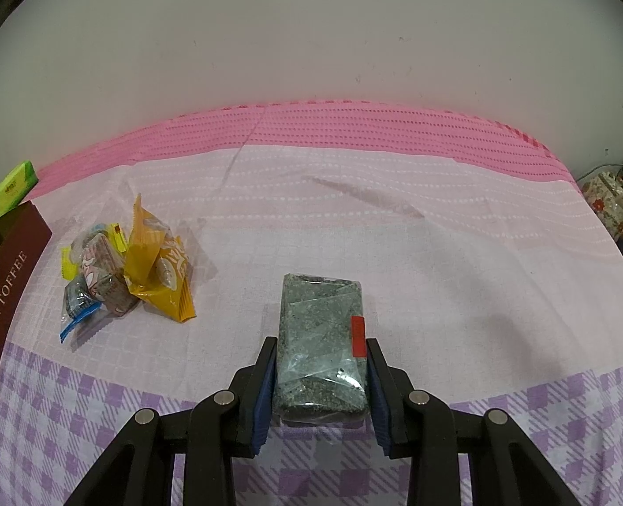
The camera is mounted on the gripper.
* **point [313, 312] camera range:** 10.9 cm
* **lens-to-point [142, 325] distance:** 13.2 cm
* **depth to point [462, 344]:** 12.1 cm
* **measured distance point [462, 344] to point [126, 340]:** 18.7 cm
